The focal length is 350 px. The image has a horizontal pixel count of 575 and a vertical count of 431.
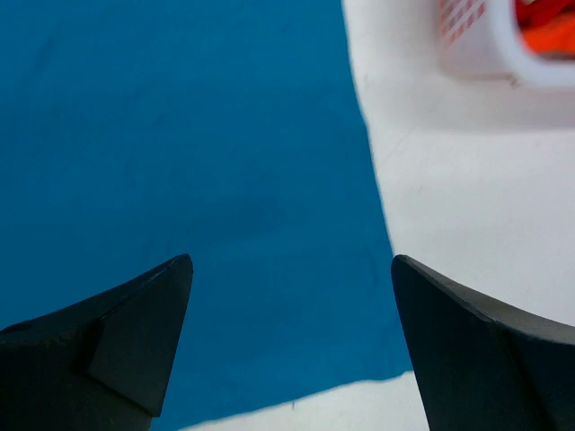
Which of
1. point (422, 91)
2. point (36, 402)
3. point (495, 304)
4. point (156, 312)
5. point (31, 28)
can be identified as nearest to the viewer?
point (36, 402)

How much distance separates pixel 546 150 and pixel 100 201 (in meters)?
0.381

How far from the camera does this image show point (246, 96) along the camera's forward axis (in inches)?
10.51

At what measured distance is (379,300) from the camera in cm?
29.7

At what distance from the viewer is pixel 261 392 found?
0.932 feet

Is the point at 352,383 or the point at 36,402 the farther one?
the point at 352,383

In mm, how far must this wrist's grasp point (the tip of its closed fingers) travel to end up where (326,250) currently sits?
139

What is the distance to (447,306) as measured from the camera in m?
0.097

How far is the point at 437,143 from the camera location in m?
0.299

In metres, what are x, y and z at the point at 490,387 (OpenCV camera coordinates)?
(0.043, 0.036, 0.076)

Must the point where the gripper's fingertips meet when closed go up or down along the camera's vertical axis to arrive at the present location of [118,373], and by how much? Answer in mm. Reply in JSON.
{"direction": "down", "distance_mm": 20}

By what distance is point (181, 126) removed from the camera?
259mm

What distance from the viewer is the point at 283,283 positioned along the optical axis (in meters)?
0.281

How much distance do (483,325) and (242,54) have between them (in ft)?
0.825

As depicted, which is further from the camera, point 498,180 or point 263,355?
point 498,180

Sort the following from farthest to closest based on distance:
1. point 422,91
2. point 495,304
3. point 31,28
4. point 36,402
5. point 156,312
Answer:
1. point 422,91
2. point 31,28
3. point 156,312
4. point 495,304
5. point 36,402

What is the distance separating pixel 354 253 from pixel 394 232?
0.130ft

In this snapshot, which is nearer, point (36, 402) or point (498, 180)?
point (36, 402)

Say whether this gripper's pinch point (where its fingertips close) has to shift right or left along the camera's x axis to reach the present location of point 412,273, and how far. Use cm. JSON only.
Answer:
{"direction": "right", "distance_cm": 4.3}

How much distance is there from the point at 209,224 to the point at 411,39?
0.732ft

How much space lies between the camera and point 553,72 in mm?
205

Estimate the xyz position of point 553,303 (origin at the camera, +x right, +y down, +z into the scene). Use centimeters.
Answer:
(24.7, 7.9, 33.3)

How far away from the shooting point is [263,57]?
0.877ft

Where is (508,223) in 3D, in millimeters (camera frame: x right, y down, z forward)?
(193, 2, 318)

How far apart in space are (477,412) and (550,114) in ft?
1.101

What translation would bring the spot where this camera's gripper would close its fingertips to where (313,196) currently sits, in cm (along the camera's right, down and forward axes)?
(1.6, -3.8, 13.2)

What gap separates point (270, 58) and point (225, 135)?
2.68 inches
